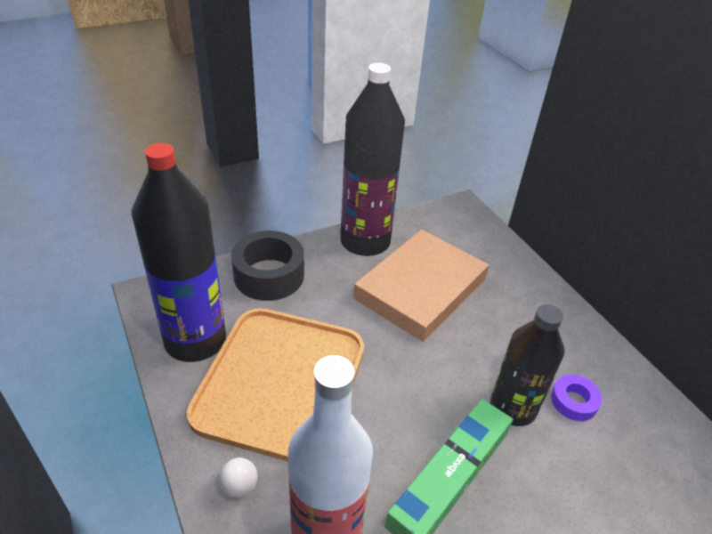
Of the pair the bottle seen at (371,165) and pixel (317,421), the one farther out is the bottle seen at (371,165).
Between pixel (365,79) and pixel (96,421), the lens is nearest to pixel (96,421).
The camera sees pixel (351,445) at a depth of 51.1 cm.
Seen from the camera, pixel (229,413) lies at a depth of 78.0 cm.
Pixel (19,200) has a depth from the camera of 205.4 cm.
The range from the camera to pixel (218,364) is 83.2 cm.
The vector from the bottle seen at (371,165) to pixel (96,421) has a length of 98.9 cm.
